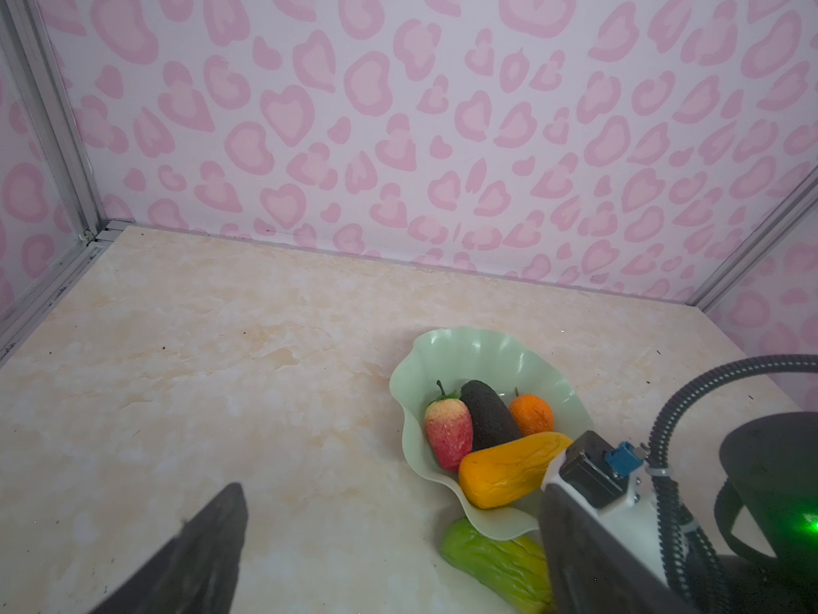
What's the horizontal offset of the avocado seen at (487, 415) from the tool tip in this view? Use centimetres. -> Right by 10.7 centimetres
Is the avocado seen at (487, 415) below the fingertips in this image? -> No
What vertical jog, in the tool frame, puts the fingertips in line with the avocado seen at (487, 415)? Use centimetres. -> Down by 17.7 centimetres
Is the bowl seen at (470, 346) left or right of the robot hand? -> Right
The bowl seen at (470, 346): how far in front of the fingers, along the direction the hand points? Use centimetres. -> ~30.5 centimetres
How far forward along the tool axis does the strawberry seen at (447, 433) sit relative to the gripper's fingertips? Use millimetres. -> ~198 millimetres
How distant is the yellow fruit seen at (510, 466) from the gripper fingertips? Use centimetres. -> ~26.5 centimetres
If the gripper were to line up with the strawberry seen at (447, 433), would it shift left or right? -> Right
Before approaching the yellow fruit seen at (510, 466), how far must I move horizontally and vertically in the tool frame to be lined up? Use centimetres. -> Right by 11.3 centimetres / down by 17.9 centimetres
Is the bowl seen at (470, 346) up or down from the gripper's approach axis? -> Down
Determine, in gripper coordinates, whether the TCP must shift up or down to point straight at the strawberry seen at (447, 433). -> Down
